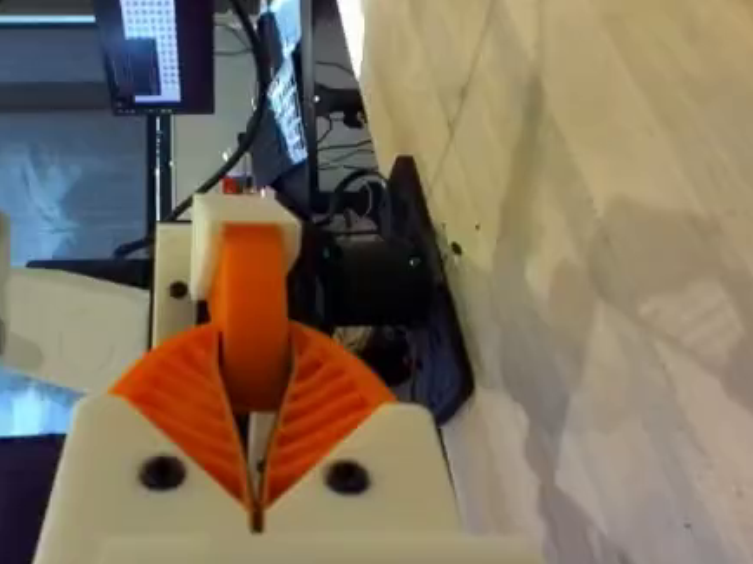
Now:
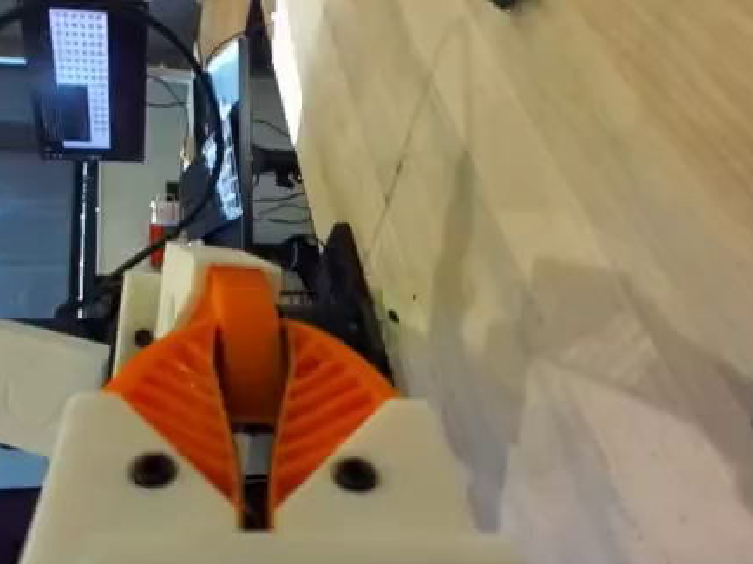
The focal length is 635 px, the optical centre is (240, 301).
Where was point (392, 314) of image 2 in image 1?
[456, 247]
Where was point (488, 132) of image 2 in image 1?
[555, 43]
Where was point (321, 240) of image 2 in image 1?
[384, 175]
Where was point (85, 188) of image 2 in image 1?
[159, 142]
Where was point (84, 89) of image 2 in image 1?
[152, 41]
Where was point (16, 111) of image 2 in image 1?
[88, 70]
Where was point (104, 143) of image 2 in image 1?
[175, 96]
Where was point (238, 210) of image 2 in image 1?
[303, 153]
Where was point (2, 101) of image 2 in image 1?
[75, 60]
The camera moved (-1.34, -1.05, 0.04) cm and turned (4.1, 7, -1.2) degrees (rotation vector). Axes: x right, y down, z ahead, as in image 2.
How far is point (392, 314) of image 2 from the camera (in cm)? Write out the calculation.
In image 1: (456, 247)
Lens distortion: small
Corrected for the turn = (456, 247) rotated by (-4.1, -7, 1.2) degrees = (372, 297)
Parallax in x = 372 − 392 = -20 px
Pixels from centre = 372 − 240 = 132 px
Depth = (focal length × move right − pixels from centre × move ahead) / parallax = (635 × (-1.34) − 132 × 0.04) / (-20) = (-850.9 − 5.28) / (-20) = -856.18 / (-20) = 42.8 cm
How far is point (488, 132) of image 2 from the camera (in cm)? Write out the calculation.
In image 1: (555, 43)
Lens distortion: small
Corrected for the turn = (555, 43) rotated by (-4.1, -7, 1.2) degrees = (461, 111)
Parallax in x = 461 − 488 = -27 px
Pixels from centre = 461 − 240 = 221 px
Depth = (focal length × move right − pixels from centre × move ahead) / parallax = (635 × (-1.34) − 221 × 0.04) / (-27) = (-850.9 − 8.84) / (-27) = -859.74 / (-27) = 31.8 cm
